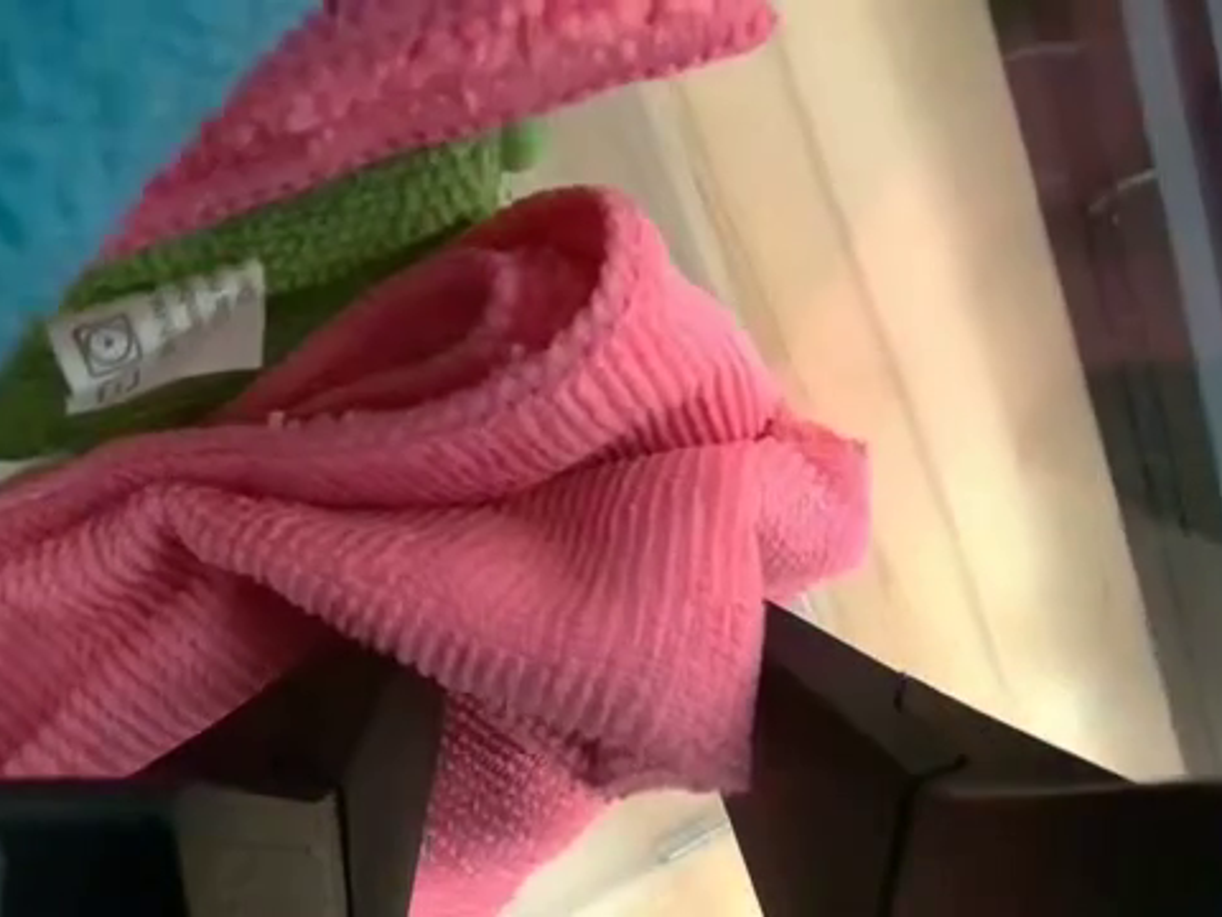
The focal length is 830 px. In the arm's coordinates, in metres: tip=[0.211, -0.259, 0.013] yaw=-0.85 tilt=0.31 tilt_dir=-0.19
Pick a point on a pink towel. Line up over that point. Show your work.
Pink towel: at (454, 533)
Going straight down, the gripper lands at: (582, 604)
Offset right in the picture ≈ -0.019 m
Offset up in the picture ≈ 0.016 m
Picture right, in the arm's axes = (cos(yaw), sin(yaw)) = (cos(-0.85), sin(-0.85)) = (0.660, -0.751)
Picture up, in the arm's axes = (-sin(yaw), cos(yaw)) = (0.751, 0.660)
Move = offset right × picture right + offset up × picture up = -0.019 × (0.660, -0.751) + 0.016 × (0.751, 0.660) = (-0.001, 0.025) m
Goal = tip + move = (0.211, -0.259) + (-0.001, 0.025) = (0.210, -0.234) m
Length of the move = √((-0.001)² + 0.025²) = 0.025 m
Already lined up (within 0.02 m)? 0.025 ≥ 0.02, so no
